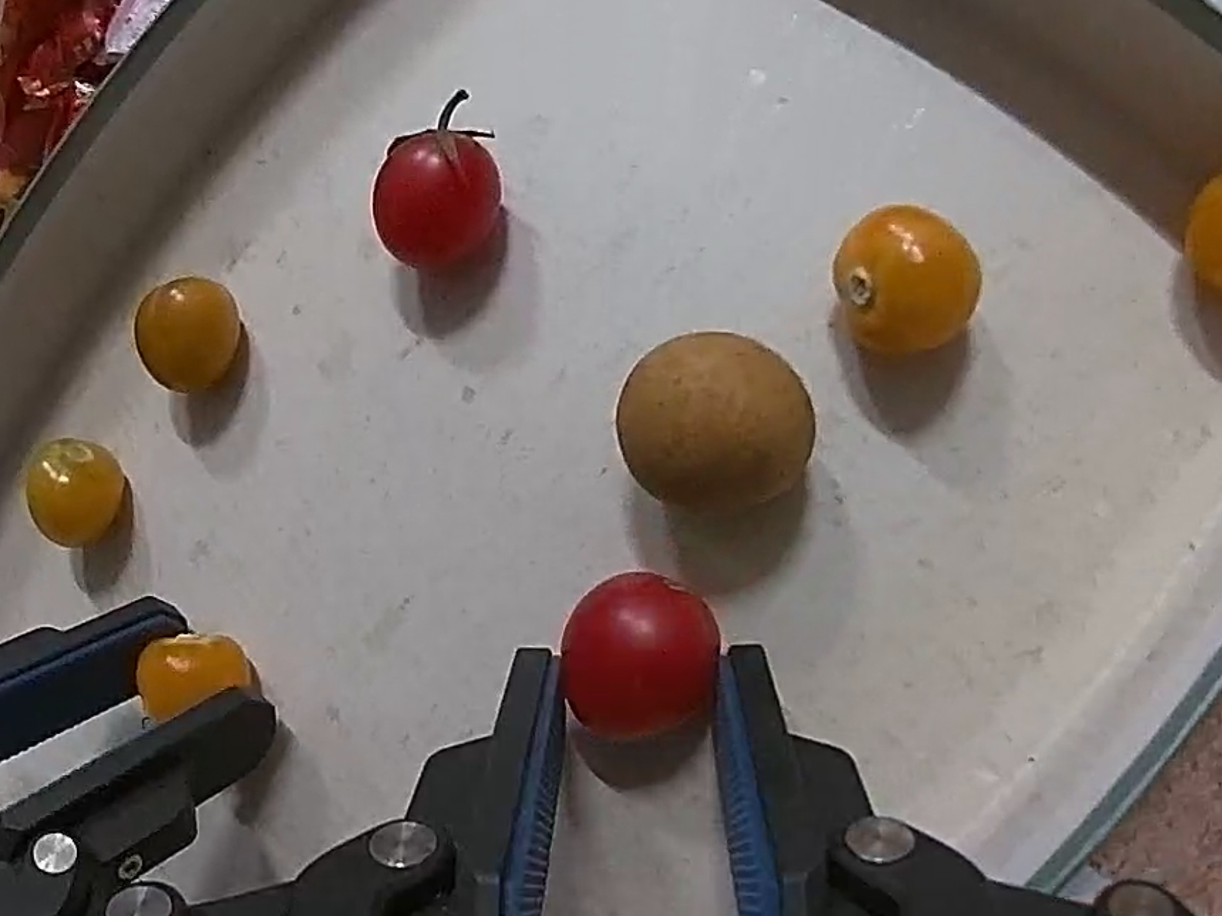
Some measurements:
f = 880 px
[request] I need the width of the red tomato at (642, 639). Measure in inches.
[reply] 0.9 in
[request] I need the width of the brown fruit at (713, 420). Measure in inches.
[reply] 1.1 in
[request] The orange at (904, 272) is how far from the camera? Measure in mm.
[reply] It's roughly 115 mm from the lens.
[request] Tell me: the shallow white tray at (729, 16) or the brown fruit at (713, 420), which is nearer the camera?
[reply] It's the brown fruit.
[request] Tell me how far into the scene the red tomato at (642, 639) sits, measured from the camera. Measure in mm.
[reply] It's roughly 115 mm from the lens.
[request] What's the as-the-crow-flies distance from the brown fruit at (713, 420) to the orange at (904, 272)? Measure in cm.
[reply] Straight line: 3.4 cm.
